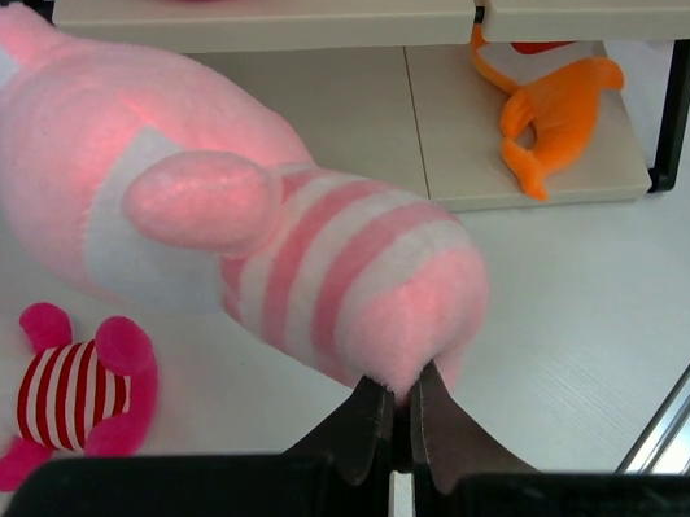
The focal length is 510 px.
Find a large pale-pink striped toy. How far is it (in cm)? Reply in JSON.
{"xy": [152, 183], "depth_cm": 11.5}
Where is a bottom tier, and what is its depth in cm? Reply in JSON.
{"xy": [400, 115], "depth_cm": 51.3}
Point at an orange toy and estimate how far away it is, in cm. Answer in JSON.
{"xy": [558, 103], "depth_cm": 47.9}
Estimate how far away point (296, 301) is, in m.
0.131
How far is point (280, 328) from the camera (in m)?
0.137
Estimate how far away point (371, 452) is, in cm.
7.9
